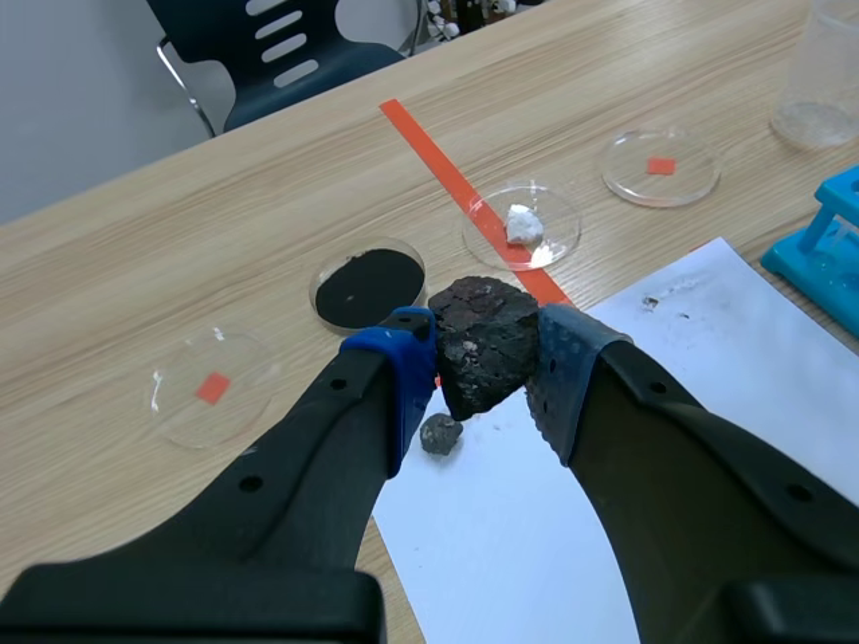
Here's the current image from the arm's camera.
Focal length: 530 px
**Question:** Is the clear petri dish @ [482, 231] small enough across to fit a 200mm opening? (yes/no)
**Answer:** Yes

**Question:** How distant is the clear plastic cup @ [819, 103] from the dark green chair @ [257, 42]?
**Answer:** Approx. 1011mm

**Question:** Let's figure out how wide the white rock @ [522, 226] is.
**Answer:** Approx. 26mm

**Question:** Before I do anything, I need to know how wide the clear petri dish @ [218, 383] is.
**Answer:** Approx. 88mm

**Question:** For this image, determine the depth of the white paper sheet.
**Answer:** Approx. 281mm

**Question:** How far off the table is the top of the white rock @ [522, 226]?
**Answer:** Approx. 15mm

